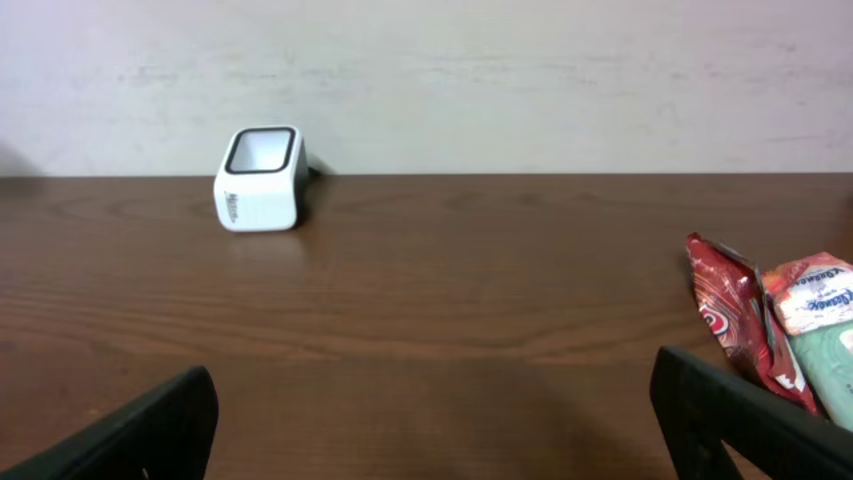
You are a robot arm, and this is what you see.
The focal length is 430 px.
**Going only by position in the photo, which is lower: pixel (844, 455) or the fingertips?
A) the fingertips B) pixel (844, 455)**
B

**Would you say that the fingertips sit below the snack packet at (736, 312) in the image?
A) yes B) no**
A

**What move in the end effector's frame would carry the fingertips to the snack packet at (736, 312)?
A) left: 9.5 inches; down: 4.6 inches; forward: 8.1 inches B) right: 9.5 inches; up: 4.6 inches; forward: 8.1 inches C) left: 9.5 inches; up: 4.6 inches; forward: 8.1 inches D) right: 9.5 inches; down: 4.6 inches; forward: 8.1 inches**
D

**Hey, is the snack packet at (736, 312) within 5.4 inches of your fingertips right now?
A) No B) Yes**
A

